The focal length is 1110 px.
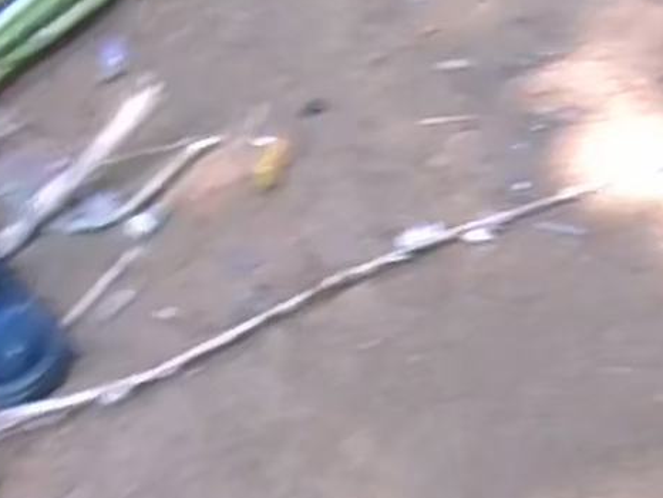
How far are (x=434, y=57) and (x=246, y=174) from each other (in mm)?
233

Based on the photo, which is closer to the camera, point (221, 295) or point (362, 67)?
point (221, 295)

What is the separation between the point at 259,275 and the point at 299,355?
4.14 inches

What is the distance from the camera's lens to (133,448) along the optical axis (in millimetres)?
843

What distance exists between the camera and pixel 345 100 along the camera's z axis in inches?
41.94

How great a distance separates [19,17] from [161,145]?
201mm

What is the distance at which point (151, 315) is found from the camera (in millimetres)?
940

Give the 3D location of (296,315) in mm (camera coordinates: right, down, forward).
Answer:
(-28, 54, 916)

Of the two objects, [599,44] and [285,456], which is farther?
[599,44]

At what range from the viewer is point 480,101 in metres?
1.043

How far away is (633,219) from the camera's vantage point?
0.944m

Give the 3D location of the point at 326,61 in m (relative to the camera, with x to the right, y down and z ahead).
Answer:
(-0.004, -0.183, 1.102)

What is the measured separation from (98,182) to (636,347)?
492mm

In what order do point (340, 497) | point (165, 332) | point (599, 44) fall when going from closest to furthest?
1. point (340, 497)
2. point (165, 332)
3. point (599, 44)

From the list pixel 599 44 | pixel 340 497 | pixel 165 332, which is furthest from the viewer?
pixel 599 44

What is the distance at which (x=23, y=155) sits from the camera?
1049 mm

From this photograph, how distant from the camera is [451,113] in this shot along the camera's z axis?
1049 millimetres

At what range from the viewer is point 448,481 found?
0.813 m

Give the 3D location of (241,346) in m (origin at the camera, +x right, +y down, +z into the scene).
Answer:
(-0.072, 0.079, 0.900)

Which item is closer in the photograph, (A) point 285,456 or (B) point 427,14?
(A) point 285,456

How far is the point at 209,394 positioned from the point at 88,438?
9.6cm

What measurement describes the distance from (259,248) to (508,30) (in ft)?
1.122

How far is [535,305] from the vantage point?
2.948ft
